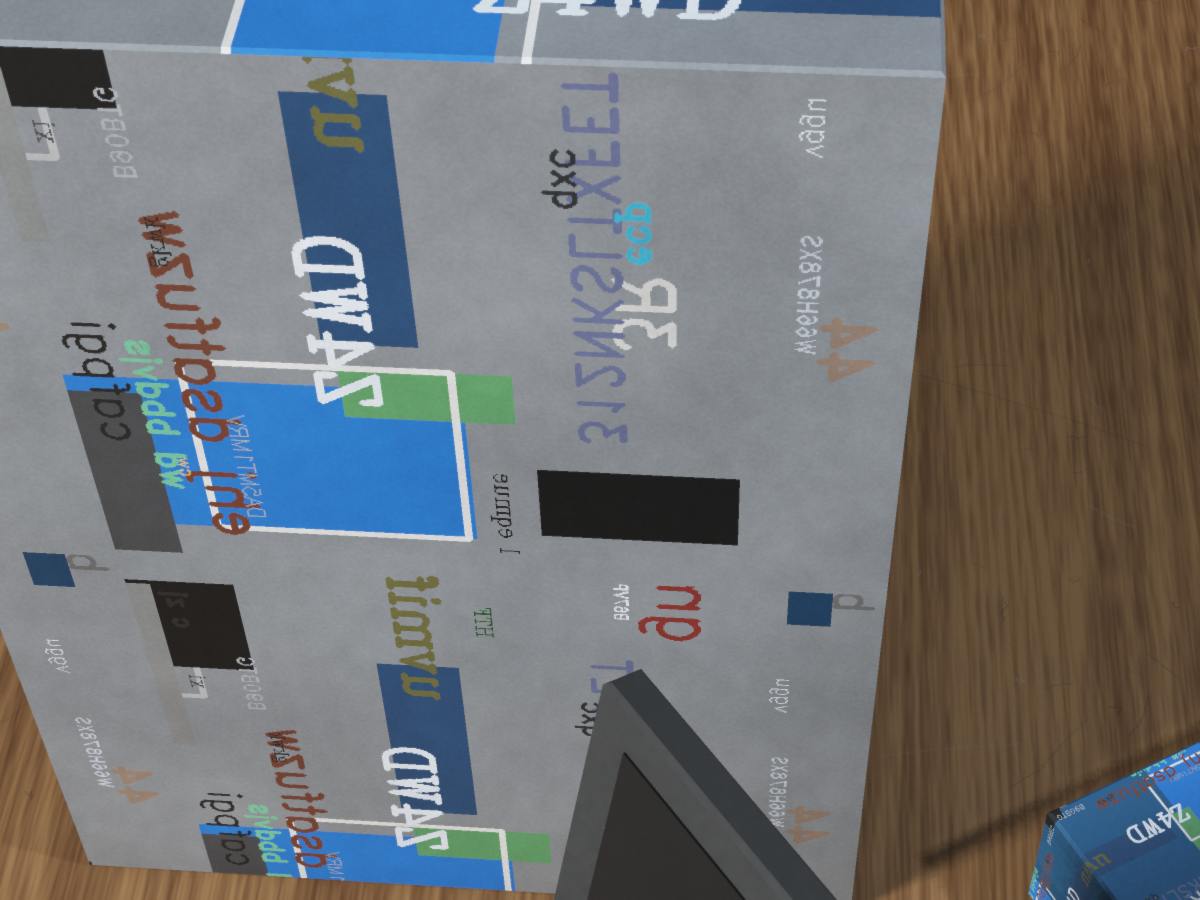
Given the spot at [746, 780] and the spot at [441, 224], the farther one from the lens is the spot at [746, 780].
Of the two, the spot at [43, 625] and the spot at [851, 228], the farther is the spot at [43, 625].
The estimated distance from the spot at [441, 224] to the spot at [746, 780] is 7 inches.
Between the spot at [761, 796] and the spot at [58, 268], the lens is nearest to the spot at [58, 268].
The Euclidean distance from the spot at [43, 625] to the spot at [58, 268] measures 5 inches.
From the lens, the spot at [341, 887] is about 23 inches away.
